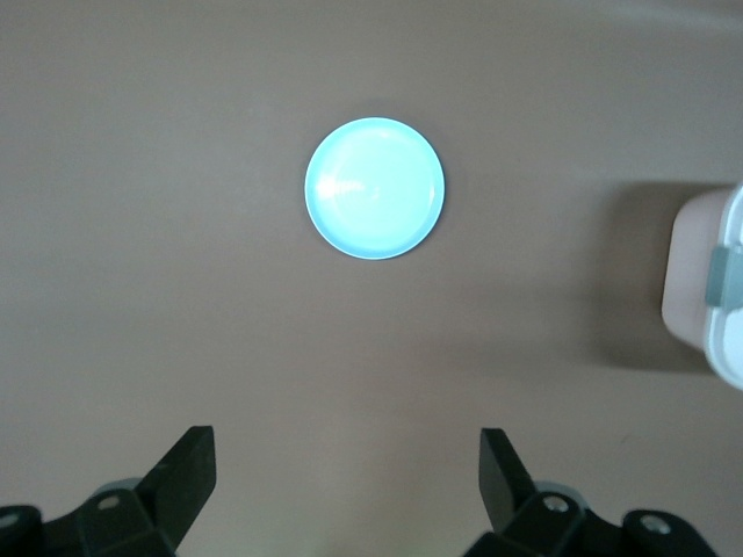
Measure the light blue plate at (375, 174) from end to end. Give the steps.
Physical size ≈ 18.6 cm
Edges: (374, 117), (374, 259)
Size in pixels = 259 - 117 = 142 px
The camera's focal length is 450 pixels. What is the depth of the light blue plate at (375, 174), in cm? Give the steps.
Depth = focal length * physical size / size in pixels = 450 * 18.6 / 142 = 58.9 cm
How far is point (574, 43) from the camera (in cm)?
57.6
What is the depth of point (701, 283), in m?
0.51
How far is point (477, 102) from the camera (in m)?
0.59
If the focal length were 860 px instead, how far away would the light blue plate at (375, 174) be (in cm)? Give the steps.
Depth = focal length * physical size / size in pixels = 860 * 18.6 / 142 = 112.6 cm
